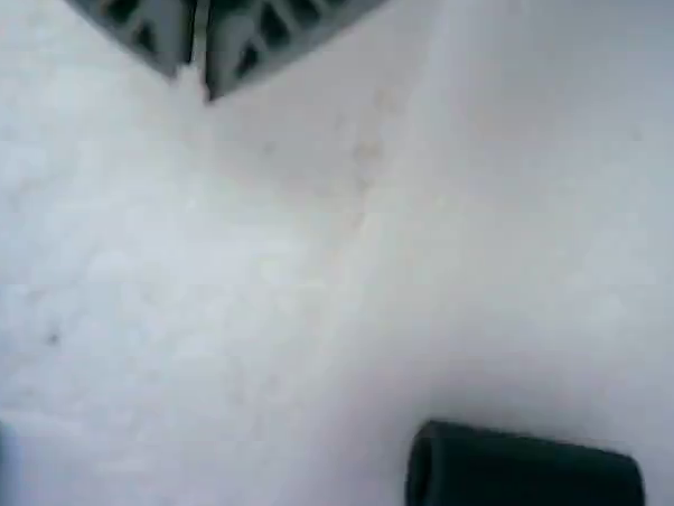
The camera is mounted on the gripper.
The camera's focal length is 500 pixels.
The range from the camera to the spot at pixel (205,485) is 166 millimeters.
From the look of it, the spot at pixel (392,498) is 164 millimeters from the camera.
The spot at pixel (365,465) lies at a distance from the spot at pixel (364,438) of about 8 millimeters.
Between the spot at pixel (205,485) and the spot at pixel (252,492), the distance is 15 millimeters.
The spot at pixel (47,484) sits 166 millimeters from the camera.
